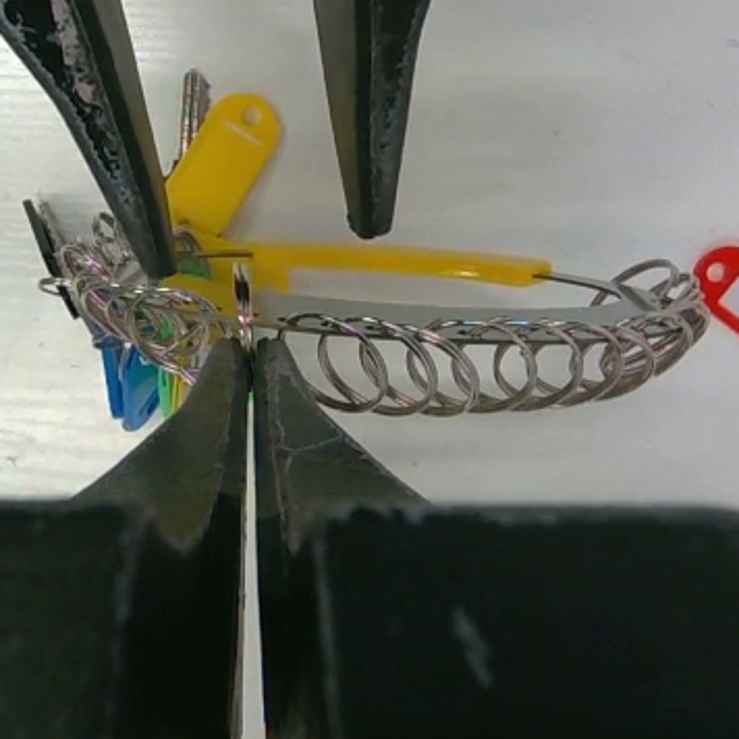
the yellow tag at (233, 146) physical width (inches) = 0.9
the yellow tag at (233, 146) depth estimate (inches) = 9.5
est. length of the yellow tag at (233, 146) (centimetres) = 4.5
